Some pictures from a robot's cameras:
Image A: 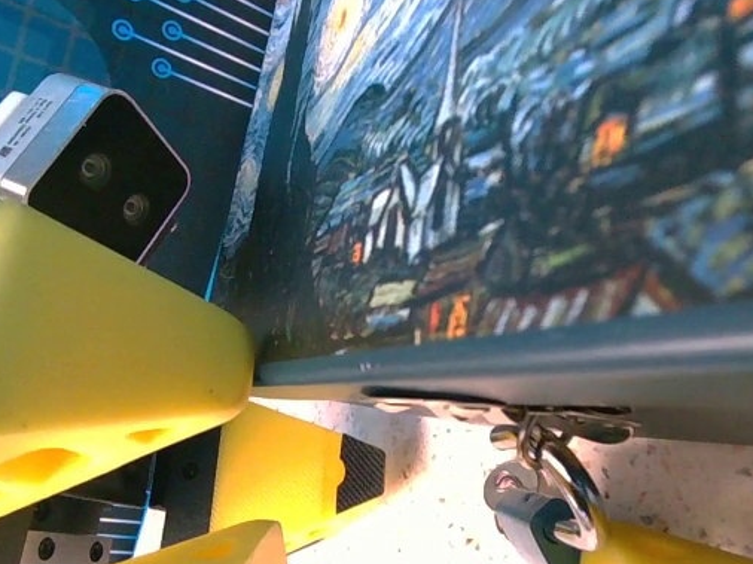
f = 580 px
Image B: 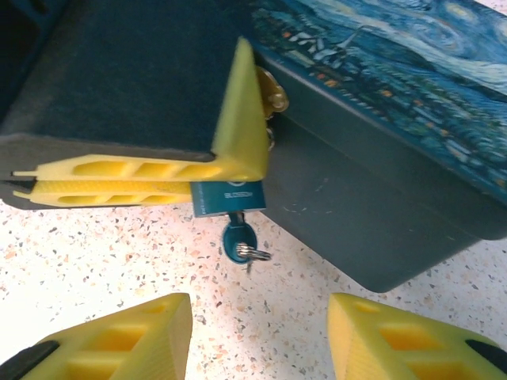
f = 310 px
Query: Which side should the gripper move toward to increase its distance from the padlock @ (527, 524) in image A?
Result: left
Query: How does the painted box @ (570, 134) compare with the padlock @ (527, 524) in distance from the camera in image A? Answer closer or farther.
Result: closer
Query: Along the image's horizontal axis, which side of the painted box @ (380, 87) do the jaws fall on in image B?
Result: left
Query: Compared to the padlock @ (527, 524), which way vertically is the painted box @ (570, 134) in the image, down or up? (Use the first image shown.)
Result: up
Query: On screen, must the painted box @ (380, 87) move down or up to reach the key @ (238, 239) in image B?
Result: down
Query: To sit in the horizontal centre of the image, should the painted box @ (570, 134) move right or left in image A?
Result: left
